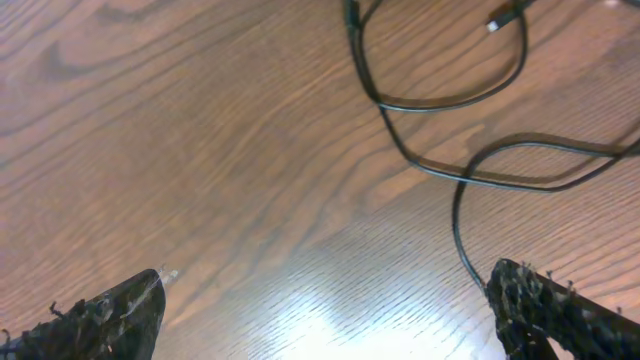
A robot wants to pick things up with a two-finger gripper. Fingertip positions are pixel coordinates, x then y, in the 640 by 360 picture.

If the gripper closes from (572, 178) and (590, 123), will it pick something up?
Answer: Yes

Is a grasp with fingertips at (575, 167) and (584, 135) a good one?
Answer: Yes

